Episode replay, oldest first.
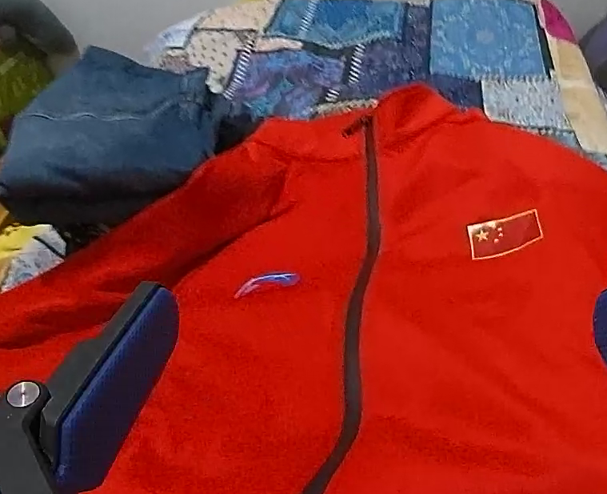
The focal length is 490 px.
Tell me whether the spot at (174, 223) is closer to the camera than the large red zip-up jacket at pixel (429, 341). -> no
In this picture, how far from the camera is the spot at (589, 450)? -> 18.9cm
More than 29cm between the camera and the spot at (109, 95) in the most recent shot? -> yes
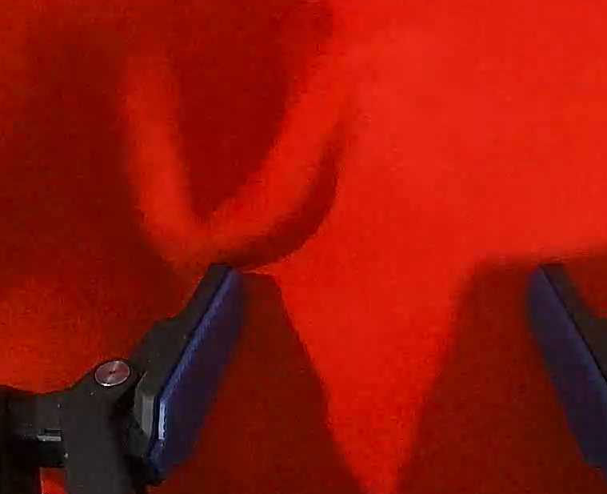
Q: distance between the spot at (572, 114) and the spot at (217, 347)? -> 10.2cm
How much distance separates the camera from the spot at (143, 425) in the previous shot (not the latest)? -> 32.8cm
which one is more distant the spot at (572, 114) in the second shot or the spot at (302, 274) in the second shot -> the spot at (302, 274) in the second shot
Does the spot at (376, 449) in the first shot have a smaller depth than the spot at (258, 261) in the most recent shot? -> no
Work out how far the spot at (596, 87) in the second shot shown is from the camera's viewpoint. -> 10.5cm
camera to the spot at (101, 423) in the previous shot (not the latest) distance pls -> 8.2cm
